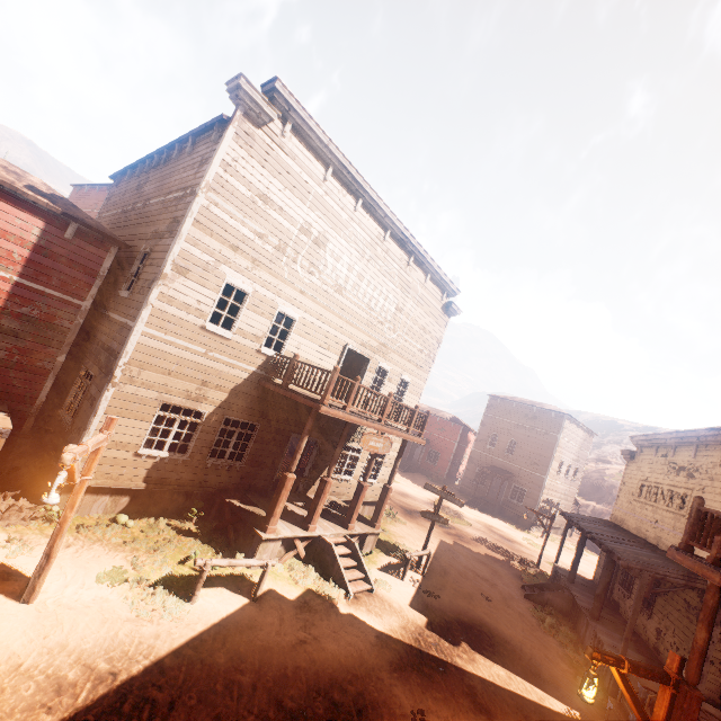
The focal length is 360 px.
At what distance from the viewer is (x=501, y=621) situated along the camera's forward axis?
1255cm

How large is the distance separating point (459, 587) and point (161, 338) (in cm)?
1386

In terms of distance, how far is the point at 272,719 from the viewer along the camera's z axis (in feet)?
19.2

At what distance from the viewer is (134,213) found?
517 inches

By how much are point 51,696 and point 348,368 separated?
513 inches

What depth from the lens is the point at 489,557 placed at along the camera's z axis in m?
19.8

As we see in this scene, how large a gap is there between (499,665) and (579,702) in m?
2.17

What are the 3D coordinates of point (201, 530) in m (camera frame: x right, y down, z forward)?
(-4.79, 5.10, 10.84)

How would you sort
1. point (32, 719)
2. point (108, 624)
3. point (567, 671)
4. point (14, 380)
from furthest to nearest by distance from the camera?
point (567, 671)
point (14, 380)
point (108, 624)
point (32, 719)

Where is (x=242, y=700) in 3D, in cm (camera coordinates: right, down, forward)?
(-196, 564, 599)

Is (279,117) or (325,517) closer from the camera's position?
(279,117)

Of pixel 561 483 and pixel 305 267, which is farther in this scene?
pixel 561 483

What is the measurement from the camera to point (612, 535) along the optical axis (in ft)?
49.0

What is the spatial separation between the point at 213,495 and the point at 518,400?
33.4 m

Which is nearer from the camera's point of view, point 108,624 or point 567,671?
point 108,624

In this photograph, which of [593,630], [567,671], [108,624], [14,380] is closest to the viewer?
[108,624]

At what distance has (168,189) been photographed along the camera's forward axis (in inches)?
452

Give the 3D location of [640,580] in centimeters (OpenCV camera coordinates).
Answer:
(835, 657, 1076)

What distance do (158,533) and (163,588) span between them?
7.43 ft

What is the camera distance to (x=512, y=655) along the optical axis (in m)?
10.6

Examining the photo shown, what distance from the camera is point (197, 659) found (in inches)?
253

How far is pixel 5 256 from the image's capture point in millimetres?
9258

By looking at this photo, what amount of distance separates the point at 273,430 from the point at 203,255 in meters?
6.30
